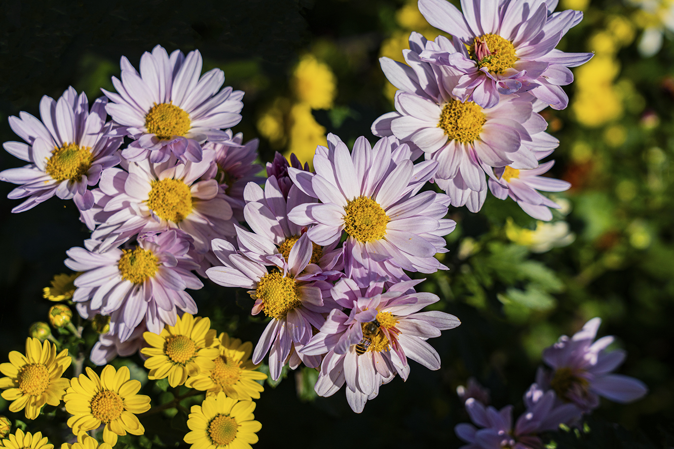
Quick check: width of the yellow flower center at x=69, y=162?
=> Around 1.4 cm.
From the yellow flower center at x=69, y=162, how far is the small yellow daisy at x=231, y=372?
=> Around 9.3 cm.
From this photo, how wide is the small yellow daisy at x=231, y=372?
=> Around 2.3 cm.
